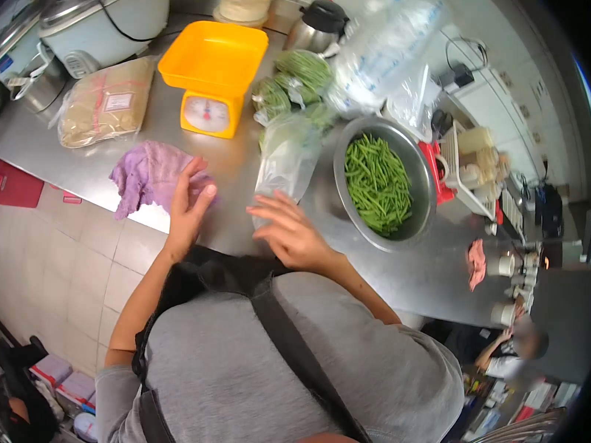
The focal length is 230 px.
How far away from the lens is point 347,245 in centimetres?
51.9

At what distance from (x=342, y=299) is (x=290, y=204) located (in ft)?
0.560

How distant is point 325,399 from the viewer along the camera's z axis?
133 mm

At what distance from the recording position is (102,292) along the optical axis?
36.03 inches

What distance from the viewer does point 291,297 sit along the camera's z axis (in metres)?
0.236

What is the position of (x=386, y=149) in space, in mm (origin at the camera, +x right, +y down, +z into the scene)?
(225, -174, 507)

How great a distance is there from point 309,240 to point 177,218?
0.659 feet

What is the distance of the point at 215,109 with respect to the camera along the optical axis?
373 millimetres

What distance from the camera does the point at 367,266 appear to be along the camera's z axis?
0.530 metres

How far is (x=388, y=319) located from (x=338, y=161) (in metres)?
0.302

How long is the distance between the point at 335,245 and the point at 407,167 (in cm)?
29.1

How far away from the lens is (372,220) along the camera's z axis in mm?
486

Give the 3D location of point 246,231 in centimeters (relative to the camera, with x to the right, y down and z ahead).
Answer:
(-9.8, 1.9, 44.6)

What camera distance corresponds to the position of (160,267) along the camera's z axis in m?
0.302

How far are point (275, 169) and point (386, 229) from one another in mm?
302

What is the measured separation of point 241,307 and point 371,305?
0.231m

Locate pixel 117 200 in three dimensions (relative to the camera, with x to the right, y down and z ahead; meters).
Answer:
(-0.360, -0.048, 0.358)

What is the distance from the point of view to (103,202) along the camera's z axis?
360mm
